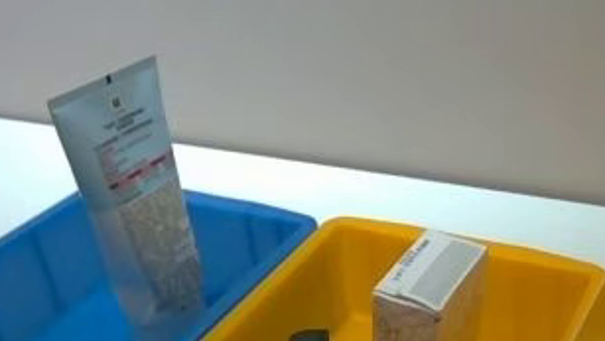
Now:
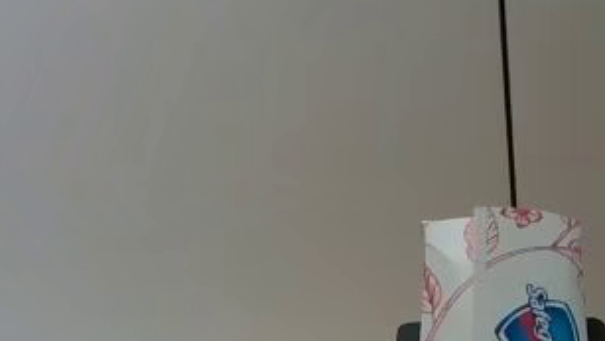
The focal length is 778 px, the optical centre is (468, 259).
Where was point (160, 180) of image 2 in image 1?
out of view
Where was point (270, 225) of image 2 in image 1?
out of view
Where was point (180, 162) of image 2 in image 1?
out of view
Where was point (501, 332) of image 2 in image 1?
out of view
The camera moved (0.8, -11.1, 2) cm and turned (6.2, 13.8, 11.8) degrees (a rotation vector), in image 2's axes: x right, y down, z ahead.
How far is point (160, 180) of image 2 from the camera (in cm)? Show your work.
In image 1: out of view, so can't triangulate
Estimated depth ≈ 52.5 cm
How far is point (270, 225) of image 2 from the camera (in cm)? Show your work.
In image 1: out of view, so can't triangulate
Estimated depth ≈ 54.2 cm
